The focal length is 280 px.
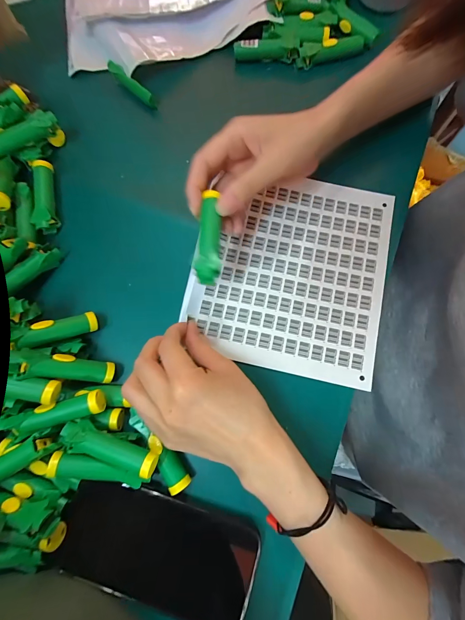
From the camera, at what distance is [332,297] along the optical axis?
0.928 ft

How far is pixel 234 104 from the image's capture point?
38.6 centimetres

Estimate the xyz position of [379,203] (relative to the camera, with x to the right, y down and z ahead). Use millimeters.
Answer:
(160, -115, 303)

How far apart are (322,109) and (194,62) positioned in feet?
0.74

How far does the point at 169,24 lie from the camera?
362 mm

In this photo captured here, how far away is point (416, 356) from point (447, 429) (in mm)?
82

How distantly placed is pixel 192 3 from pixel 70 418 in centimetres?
50.3

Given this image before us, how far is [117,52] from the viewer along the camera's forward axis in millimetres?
354

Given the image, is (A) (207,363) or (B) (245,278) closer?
(A) (207,363)

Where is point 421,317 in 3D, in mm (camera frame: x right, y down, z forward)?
(213, 8, 314)

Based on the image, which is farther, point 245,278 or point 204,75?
point 204,75

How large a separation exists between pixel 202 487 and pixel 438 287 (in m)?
0.30

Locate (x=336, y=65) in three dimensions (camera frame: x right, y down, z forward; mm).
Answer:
(129, -304, 346)

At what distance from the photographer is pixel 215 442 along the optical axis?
0.20 m

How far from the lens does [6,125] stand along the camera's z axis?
11.86 inches

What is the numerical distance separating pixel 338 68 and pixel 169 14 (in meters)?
0.23

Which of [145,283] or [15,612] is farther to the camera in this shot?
[145,283]

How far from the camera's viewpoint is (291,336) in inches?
10.85

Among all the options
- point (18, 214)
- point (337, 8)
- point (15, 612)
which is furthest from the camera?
point (337, 8)

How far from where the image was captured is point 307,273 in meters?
0.29

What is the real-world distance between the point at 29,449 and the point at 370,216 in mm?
388

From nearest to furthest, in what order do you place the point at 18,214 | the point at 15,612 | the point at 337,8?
1. the point at 15,612
2. the point at 18,214
3. the point at 337,8

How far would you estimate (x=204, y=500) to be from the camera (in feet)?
0.81
